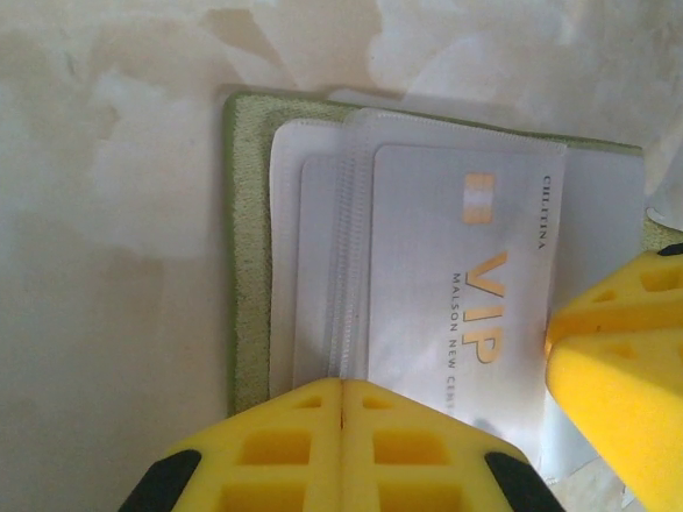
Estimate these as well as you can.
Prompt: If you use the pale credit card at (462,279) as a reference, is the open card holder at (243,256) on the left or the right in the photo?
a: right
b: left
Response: b

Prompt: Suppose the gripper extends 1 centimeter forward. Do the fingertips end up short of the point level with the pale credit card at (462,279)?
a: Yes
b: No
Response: a

